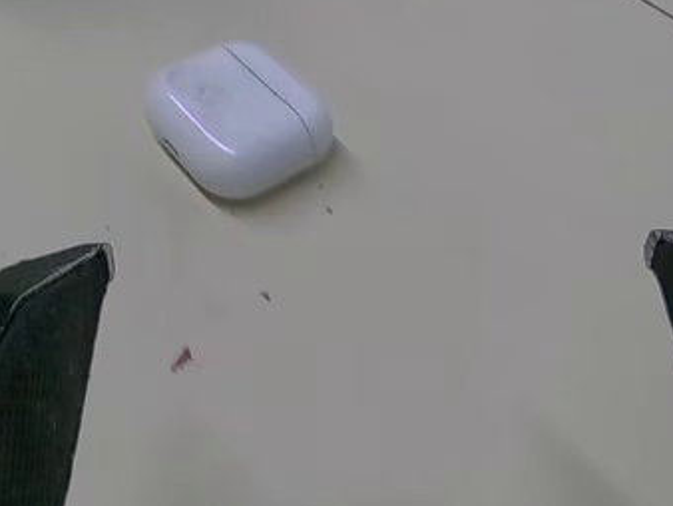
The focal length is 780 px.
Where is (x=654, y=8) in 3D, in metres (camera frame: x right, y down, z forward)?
(0.123, -0.094, 0.295)

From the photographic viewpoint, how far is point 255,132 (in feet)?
0.69

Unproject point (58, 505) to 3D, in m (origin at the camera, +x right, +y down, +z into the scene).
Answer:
(-0.030, 0.027, 0.084)

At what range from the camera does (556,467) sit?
0.466 feet

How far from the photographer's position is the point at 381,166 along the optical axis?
237 mm

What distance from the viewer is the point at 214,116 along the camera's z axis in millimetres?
212

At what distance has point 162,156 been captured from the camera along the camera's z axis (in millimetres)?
236

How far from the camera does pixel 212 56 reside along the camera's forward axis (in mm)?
227

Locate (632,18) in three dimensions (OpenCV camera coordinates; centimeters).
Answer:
(11.2, -8.9, 29.0)

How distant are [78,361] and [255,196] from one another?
5.43 inches

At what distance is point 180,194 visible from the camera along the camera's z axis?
227 millimetres

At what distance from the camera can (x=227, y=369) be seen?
0.606 feet

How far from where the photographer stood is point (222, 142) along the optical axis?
20.8cm
